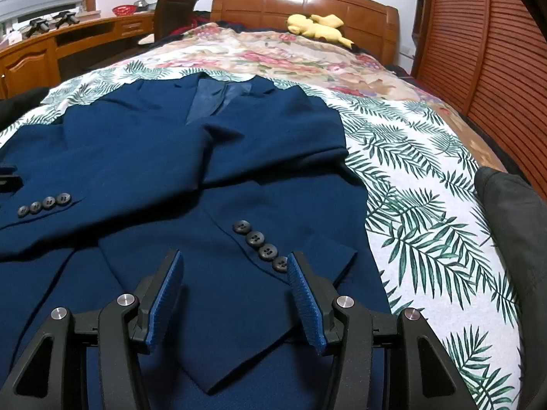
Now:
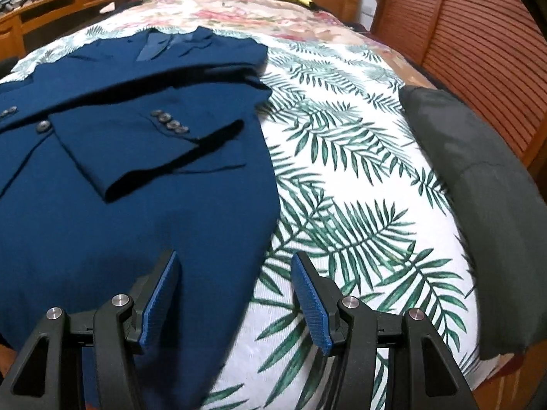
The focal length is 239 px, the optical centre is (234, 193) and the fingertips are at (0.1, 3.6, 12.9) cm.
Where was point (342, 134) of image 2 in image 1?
[434, 241]
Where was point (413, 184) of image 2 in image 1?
[493, 299]
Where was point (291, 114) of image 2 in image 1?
[384, 215]
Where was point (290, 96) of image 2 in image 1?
[377, 186]
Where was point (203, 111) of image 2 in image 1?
[300, 226]
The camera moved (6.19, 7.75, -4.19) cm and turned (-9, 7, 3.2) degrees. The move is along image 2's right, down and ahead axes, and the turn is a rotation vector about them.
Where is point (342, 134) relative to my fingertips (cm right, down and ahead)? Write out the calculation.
In image 1: (434, 241)
Lens distortion: too large to triangulate
Depth ≈ 25.1 cm
Right of the camera ≈ 12.6 cm
Down from the camera ≈ -6.9 cm
Offset = (right, down, depth) − fingertips = (12.6, -6.9, 25.1) − (0.1, 3.6, 12.9) = (12.5, -10.5, 12.2) cm
Would closing now pinch that exact spot? no
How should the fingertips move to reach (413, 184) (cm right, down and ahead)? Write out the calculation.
In image 1: (493, 299)
Lens distortion: too large to triangulate
Depth ≈ 18.8 cm
Right of the camera ≈ 17.9 cm
Down from the camera ≈ -0.9 cm
Offset = (right, down, depth) − fingertips = (17.9, -0.9, 18.8) − (0.1, 3.6, 12.9) = (17.8, -4.5, 5.9) cm
Would closing now pinch that exact spot? no
